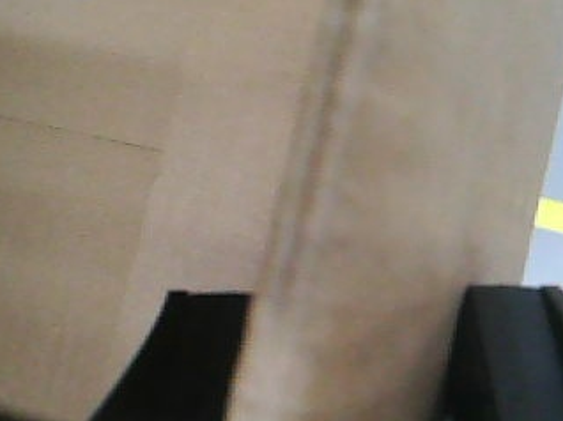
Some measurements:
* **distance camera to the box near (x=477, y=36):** 3.7 inches
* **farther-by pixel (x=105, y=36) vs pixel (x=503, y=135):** 9.1 inches
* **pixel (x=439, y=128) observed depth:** 3.4 inches
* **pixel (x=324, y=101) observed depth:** 2.7 inches
